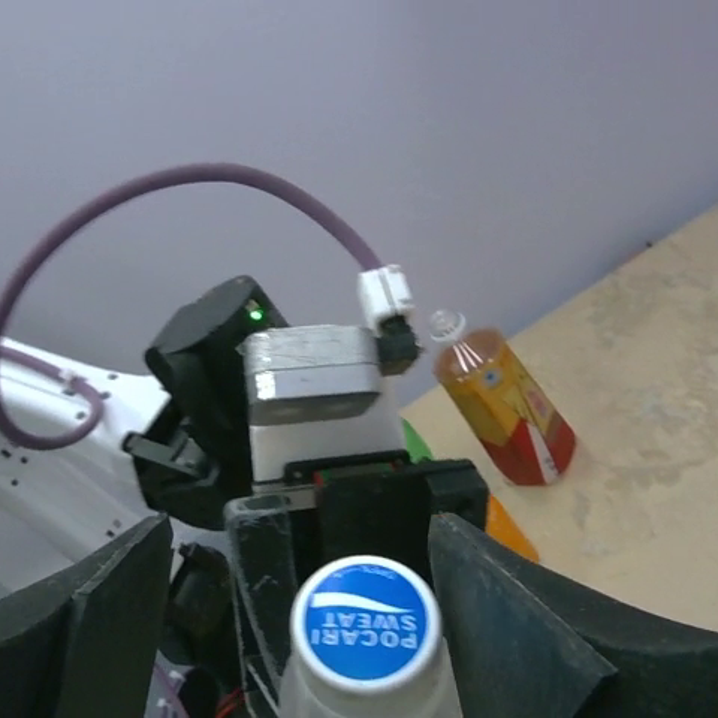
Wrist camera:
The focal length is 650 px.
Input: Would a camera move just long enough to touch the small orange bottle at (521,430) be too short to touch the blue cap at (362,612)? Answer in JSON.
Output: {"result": "no"}
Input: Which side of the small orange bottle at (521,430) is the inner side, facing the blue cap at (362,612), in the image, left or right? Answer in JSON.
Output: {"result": "left"}
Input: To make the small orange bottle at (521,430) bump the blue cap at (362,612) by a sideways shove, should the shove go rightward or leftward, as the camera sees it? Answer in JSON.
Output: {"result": "leftward"}
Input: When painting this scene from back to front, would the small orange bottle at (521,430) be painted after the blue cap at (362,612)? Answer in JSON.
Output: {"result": "no"}
